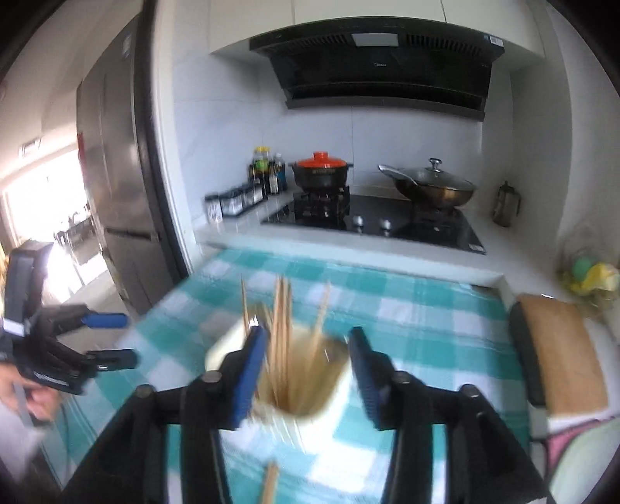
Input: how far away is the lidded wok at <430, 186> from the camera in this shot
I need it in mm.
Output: 623
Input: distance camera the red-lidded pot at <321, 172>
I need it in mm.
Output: 808
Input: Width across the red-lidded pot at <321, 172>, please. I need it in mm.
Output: 211
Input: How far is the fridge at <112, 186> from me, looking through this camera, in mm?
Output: 865
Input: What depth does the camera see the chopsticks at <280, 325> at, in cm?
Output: 32.3
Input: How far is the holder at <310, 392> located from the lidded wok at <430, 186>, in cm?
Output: 64.9
